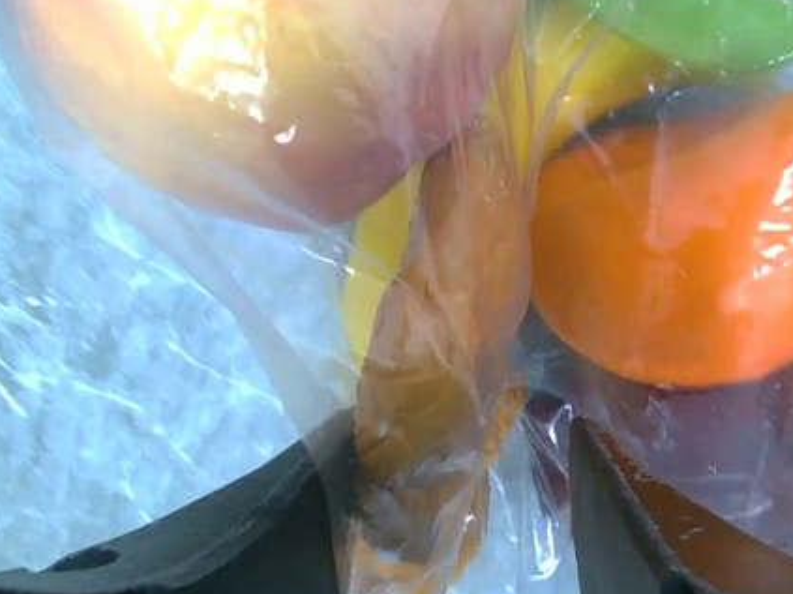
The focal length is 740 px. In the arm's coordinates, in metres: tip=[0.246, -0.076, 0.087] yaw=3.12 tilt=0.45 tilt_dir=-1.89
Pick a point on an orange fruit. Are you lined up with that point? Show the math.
Orange fruit: at (705, 246)
Going straight down, the gripper lands at: (467, 432)
Error right in the picture: about 0.054 m
Error up in the picture: about 0.032 m
Picture right, in the arm's axes = (cos(yaw), sin(yaw)) = (cos(3.12), sin(3.12)) = (-1.000, 0.022)
Picture up, in the arm's axes = (-sin(yaw), cos(yaw)) = (-0.022, -1.000)
Move = error right * picture right + error up * picture up = 0.054 * (-1.000, 0.022) + 0.032 * (-0.022, -1.000) = (-0.055, -0.031) m
Target = tip + move = (0.246, -0.076) + (-0.055, -0.031) = (0.191, -0.107) m
Distance to move = sqrt((-0.055)^2 + (-0.031)^2) = 0.063 m
Lined up (within 0.02 m)? 0.063 >= 0.02, so no
